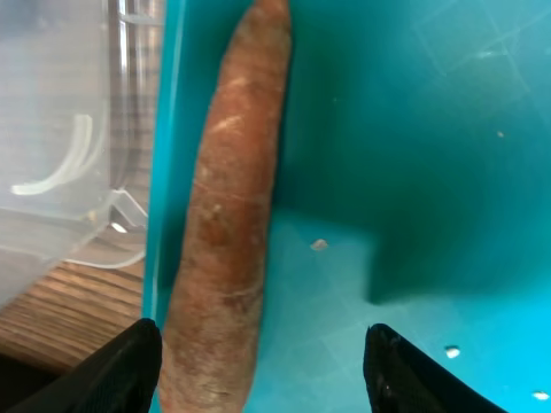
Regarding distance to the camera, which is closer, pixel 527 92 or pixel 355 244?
pixel 527 92

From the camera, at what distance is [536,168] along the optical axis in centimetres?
8.9

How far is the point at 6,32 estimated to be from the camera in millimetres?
108

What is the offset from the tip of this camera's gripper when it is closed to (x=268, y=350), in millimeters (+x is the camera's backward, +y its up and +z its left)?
(-28, -14, -1)

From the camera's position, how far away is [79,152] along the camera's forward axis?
112 mm

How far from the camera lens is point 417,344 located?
0.110 meters

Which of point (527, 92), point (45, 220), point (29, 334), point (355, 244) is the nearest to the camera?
point (527, 92)

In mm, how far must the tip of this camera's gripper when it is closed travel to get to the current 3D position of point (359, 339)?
36

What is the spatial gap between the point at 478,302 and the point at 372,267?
2.9 centimetres

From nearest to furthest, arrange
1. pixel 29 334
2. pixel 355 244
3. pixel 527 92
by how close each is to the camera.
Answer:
pixel 527 92 < pixel 355 244 < pixel 29 334

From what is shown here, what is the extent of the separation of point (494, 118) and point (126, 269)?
120 millimetres

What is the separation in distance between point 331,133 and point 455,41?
0.034 metres

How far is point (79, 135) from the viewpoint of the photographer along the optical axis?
0.111 meters

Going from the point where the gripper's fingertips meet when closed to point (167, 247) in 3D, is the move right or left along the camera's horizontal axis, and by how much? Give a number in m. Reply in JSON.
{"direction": "left", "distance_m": 0.028}

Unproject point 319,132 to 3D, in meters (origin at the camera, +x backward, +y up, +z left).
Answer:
(-0.097, 0.019, -0.011)

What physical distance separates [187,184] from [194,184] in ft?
0.033

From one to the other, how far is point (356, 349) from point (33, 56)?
13.1 centimetres

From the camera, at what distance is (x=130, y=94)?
10.4 cm

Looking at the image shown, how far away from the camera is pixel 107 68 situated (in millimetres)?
103

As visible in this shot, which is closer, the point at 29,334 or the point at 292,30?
the point at 292,30

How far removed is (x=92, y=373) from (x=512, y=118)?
0.102 metres

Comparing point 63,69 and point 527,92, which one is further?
point 63,69

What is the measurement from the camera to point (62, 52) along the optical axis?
0.105m

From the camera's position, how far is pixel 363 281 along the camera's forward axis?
10.8 cm

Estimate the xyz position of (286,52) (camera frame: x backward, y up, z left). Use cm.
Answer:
(-8.9, 3.7, -0.3)

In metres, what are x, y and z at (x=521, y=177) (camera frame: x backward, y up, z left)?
(-0.091, 0.007, -0.059)

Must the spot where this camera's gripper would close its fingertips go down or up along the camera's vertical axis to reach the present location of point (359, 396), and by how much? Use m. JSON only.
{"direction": "down", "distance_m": 0.027}
